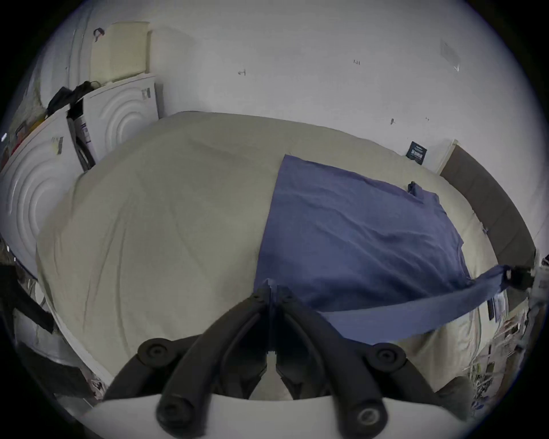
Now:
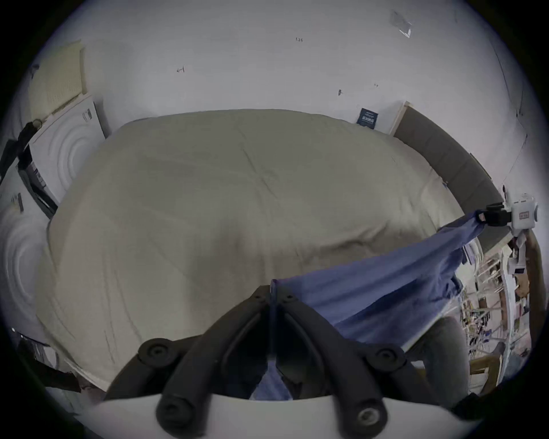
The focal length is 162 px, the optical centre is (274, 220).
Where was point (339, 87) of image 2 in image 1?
[391, 116]
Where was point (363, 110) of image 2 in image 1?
[413, 143]
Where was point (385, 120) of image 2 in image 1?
[434, 157]
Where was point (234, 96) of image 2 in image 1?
[290, 108]
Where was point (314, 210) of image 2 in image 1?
[354, 229]
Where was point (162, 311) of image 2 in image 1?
[159, 290]
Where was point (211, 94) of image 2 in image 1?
[268, 102]
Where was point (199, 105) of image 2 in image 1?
[254, 110]
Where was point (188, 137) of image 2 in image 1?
[239, 135]
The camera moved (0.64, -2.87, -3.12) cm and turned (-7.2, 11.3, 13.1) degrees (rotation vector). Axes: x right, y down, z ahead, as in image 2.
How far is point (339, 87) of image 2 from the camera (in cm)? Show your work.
In image 1: (391, 116)
Lens distortion: too large to triangulate
Depth by eye ≈ 76.2 cm
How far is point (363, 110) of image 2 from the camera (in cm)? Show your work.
In image 1: (413, 143)
Lens distortion: too large to triangulate
Depth by eye ≈ 89.9 cm
